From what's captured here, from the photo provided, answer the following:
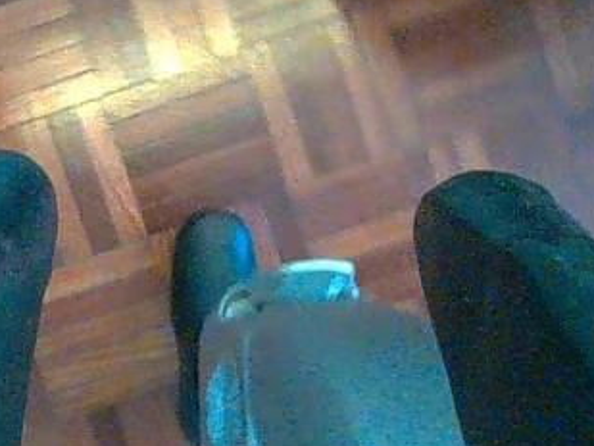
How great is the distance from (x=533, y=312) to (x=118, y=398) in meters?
0.62

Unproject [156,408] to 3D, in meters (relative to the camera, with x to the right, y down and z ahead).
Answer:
(-0.120, 0.156, 0.659)

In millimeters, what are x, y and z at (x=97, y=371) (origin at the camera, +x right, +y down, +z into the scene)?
(-170, 126, 650)

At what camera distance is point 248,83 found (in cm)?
64.9

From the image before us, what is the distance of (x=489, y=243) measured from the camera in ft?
0.28

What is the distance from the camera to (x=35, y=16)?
2.022 feet

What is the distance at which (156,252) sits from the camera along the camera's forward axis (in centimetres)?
64.9

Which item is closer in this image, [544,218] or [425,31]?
[544,218]

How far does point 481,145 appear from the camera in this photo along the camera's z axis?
68.6 cm

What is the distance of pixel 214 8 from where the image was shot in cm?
63.9

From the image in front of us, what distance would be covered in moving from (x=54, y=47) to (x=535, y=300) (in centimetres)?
61.0

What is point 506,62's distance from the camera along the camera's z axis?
0.68 m

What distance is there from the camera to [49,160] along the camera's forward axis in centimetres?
62.9

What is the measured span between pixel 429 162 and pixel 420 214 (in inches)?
22.91

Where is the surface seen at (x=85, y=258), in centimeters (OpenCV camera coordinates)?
(-17.8, 3.1, 64.1)

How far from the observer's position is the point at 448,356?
0.10 m

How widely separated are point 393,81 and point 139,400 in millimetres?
344

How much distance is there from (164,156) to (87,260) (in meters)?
0.11

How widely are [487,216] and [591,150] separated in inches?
25.76

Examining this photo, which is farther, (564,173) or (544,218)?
(564,173)

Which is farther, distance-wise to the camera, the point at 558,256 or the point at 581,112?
the point at 581,112
